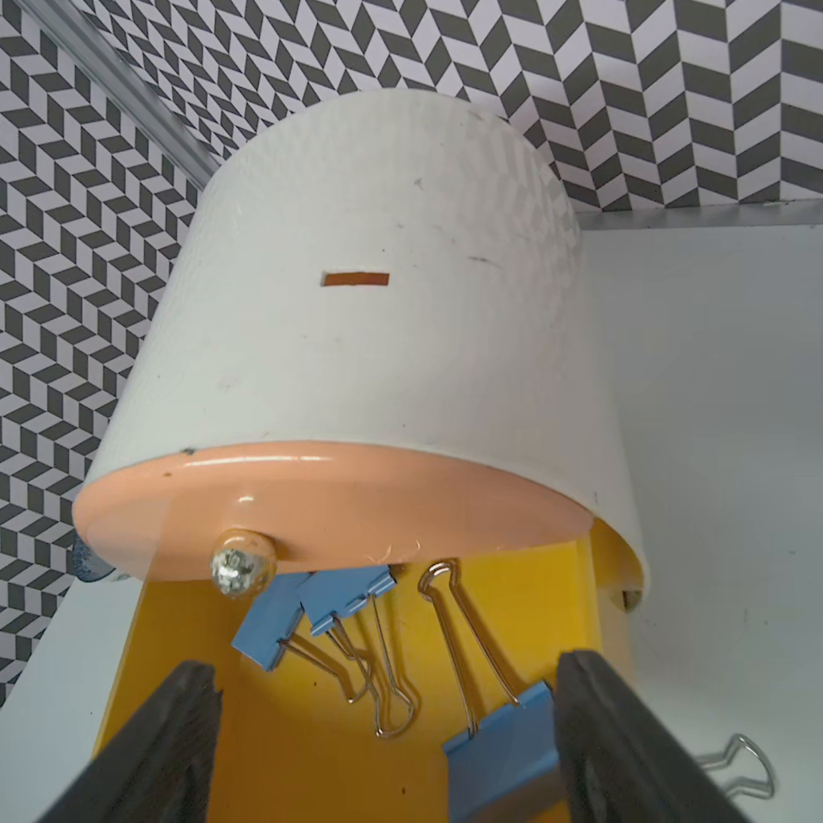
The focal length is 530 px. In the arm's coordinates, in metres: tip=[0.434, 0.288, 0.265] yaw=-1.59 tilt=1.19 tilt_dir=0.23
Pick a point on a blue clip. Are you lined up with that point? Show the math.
Blue clip: at (497, 754)
Spot straight below the gripper: (621, 761)
Offset right in the picture ≈ -0.022 m
Offset up in the picture ≈ -0.003 m
Picture right, in the arm's axes = (cos(yaw), sin(yaw)) = (cos(-1.59), sin(-1.59)) = (-0.019, -1.000)
Picture up, in the arm's axes = (-sin(yaw), cos(yaw)) = (1.000, -0.019)
Move = offset right × picture right + offset up × picture up = -0.022 × (-0.019, -1.000) + (-0.003) × (1.000, -0.019) = (-0.003, 0.022) m
New position = tip + move = (0.434, 0.288) + (-0.003, 0.022) = (0.431, 0.310) m
Length of the move = √((-0.003)² + 0.022²) = 0.022 m
Lined up (within 0.02 m)? 0.022 ≥ 0.02, so no
